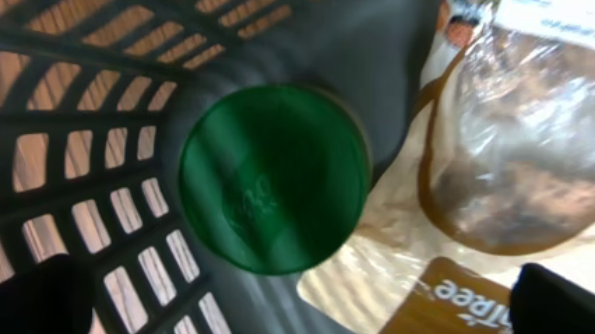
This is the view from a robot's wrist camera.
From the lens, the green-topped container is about 154 mm away.
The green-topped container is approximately 66 mm in width.
